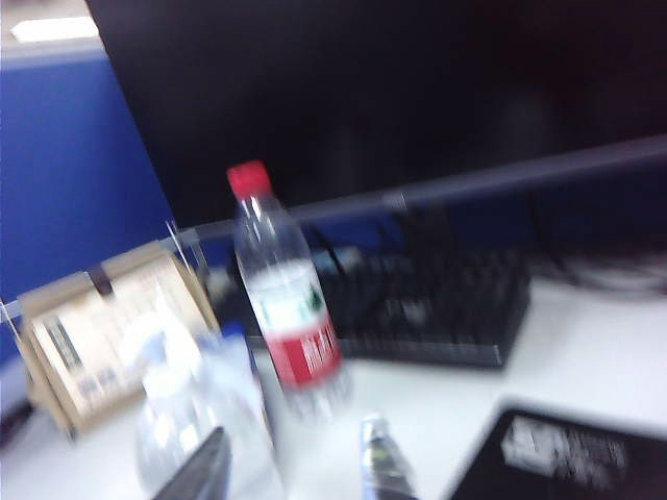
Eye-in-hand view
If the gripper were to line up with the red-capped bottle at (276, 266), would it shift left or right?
Looks like left.
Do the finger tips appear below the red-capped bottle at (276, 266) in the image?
Yes.
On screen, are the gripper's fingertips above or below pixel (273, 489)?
The gripper's fingertips appear above pixel (273, 489) in the picture.
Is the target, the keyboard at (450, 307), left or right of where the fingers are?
Going by the photo, right.
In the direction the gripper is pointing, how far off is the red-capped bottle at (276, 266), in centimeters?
The red-capped bottle at (276, 266): 26.3 centimeters.
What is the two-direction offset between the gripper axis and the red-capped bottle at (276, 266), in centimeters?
It's 4.9 centimeters left and 13.6 centimeters down in the gripper's frame.
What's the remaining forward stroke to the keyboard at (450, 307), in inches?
Estimated 11.9 inches.
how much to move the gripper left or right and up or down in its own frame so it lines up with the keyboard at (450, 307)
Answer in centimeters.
Aligning the claw with the keyboard at (450, 307) in the gripper frame takes 11.1 centimeters right and 20.8 centimeters down.
